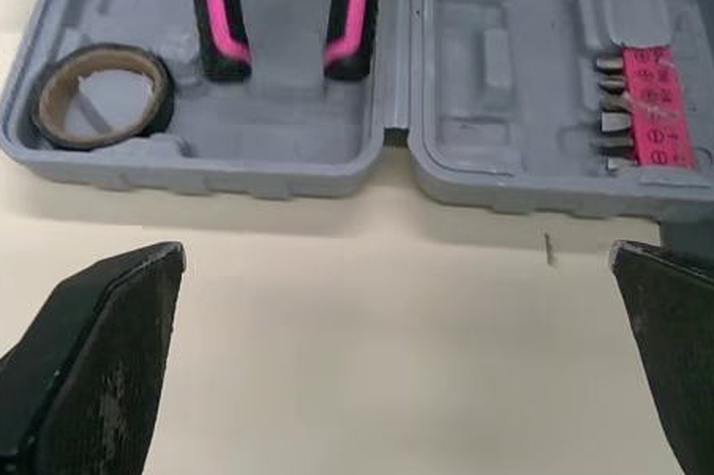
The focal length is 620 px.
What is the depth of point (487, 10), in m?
0.225
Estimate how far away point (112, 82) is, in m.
0.208
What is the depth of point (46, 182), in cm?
19.9
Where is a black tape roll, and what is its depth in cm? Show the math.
Position in the image: (62, 78)
Opposite edges: (31, 112), (169, 78)
Apparent span = sqrt((169 - 31)**2 + (112 - 78)**2) = 142 px
Actual span ~ 4.4 cm
Distance = focal length * actual span / apparent span = 620 * 4.4 / 142 = 19.2 cm
